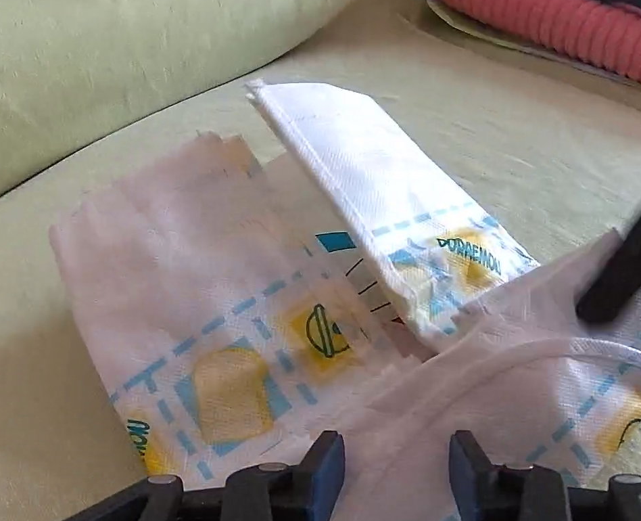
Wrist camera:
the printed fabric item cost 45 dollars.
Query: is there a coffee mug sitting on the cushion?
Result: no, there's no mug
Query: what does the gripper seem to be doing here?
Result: it seems to be handling or folding a thin white printed fabric item on a pale cushioned surface.
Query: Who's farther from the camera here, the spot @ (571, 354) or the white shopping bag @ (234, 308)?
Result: The white shopping bag.
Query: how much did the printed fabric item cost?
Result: it cost 45 dollars.
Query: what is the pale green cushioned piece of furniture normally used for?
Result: it's normally used for sitting or lounging on.
